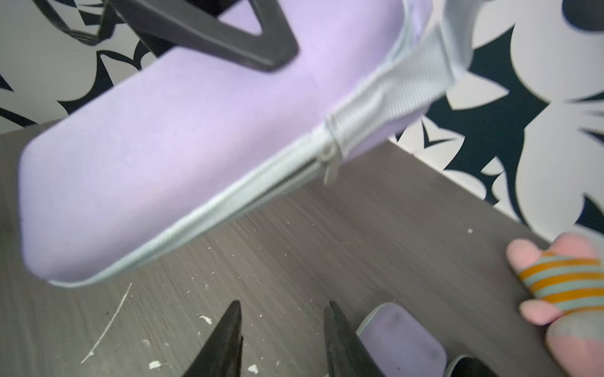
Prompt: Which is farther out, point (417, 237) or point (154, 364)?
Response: Point (417, 237), I'd say.

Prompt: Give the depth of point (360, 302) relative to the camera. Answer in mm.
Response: It's 287 mm away.

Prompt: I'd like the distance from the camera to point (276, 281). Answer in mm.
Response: It's about 292 mm away.

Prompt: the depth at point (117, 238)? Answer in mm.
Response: Around 90 mm.

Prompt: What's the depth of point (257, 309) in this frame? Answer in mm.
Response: Point (257, 309) sits about 269 mm away.

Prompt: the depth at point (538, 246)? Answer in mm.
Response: About 378 mm.

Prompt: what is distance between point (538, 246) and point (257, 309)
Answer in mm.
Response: Around 502 mm, point to point.

